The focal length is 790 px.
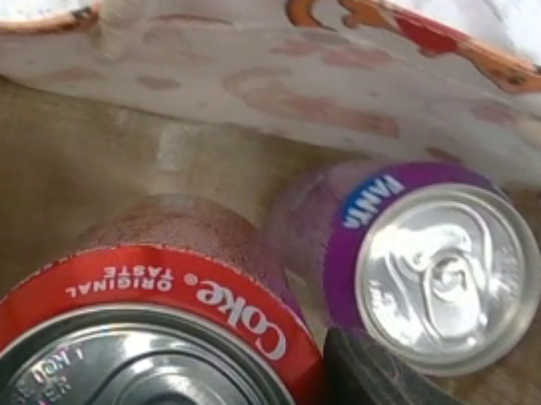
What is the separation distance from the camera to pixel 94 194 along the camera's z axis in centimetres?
31.3

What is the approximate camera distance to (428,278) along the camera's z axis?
0.742 ft

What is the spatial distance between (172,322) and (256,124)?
0.674 ft

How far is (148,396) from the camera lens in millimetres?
110

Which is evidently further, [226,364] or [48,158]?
[48,158]

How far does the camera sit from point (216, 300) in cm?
11.8

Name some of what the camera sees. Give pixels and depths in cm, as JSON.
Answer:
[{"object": "purple Fanta can", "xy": [446, 266], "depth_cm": 22.7}]

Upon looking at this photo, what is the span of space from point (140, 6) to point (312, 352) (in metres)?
0.077

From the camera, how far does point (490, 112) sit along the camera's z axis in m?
0.220

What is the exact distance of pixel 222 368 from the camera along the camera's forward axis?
0.113 meters

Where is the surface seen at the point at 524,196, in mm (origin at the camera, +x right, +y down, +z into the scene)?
(90, -2, 294)

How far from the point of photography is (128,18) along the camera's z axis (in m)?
0.161

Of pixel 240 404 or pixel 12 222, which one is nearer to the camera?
pixel 240 404

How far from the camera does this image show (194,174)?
1.045 ft

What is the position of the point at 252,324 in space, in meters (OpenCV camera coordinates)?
(-0.003, 0.019, 0.119)

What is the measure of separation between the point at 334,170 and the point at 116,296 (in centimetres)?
17.5

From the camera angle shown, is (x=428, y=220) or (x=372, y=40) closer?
(x=372, y=40)

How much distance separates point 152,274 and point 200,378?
18mm
